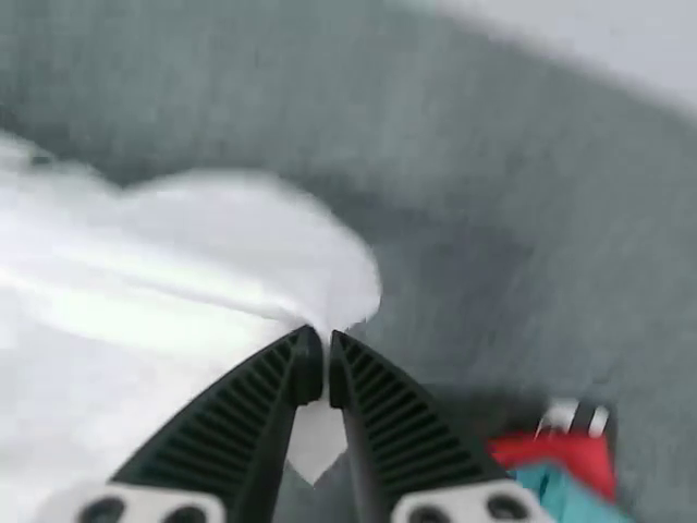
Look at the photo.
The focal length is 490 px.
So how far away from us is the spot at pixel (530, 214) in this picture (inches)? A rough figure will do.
Roughly 13 inches from the viewpoint.

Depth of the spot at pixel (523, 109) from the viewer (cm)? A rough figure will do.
It's about 34 centimetres away.

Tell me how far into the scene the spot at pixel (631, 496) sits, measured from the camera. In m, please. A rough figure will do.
About 0.32 metres.

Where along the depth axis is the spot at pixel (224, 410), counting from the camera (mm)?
Close to 95 millimetres.

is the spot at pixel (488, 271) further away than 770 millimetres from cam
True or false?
False.

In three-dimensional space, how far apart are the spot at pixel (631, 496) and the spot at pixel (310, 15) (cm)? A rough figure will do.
Close to 37 centimetres.

